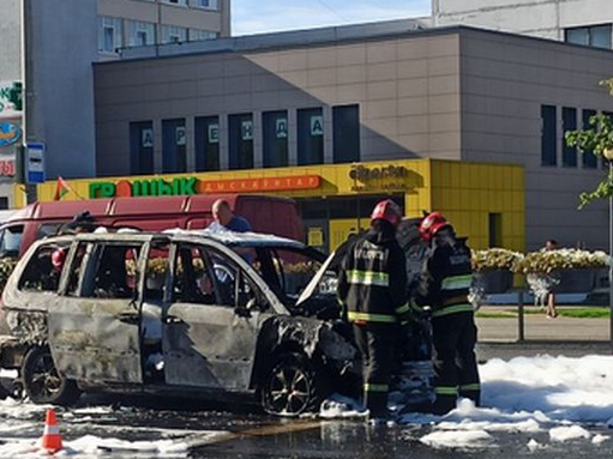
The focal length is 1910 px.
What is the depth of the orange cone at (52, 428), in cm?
1507.0
